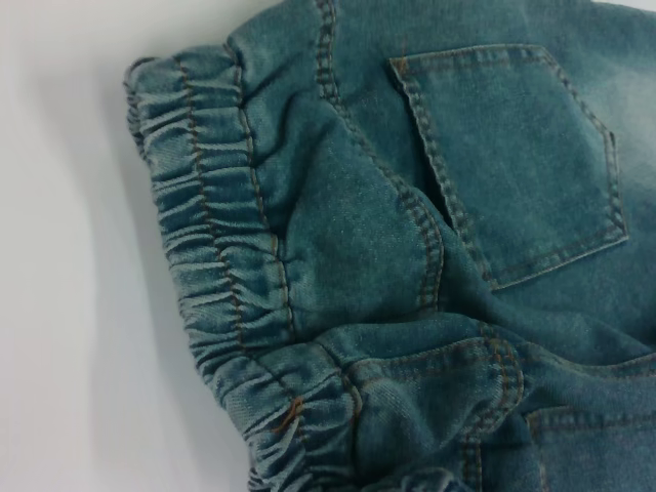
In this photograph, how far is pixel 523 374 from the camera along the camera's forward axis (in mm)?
252

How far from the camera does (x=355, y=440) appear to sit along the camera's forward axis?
0.228 meters

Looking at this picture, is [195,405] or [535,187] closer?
[195,405]

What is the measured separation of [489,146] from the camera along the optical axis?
310 millimetres

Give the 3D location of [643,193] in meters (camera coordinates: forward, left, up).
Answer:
(0.343, -0.175, 0.030)

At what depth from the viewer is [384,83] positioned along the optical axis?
28.9cm

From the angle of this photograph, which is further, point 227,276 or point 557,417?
point 557,417

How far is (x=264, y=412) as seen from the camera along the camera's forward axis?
0.708ft

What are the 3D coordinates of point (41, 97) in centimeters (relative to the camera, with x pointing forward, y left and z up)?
(22.1, 9.8, 5.3)

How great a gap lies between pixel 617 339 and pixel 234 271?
7.42 inches

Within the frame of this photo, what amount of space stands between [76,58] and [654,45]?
347mm

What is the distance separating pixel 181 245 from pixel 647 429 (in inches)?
9.29

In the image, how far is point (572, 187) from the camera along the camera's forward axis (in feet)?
1.066

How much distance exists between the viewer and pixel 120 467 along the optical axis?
7.91 inches

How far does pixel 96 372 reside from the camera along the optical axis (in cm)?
20.5

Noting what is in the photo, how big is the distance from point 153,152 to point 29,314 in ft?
0.224

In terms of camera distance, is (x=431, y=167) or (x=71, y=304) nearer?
(x=71, y=304)

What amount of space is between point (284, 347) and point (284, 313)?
13 mm

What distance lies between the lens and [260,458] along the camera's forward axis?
21.4 centimetres

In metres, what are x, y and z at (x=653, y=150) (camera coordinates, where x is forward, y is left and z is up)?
(0.362, -0.190, 0.057)

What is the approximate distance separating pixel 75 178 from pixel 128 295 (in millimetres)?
45
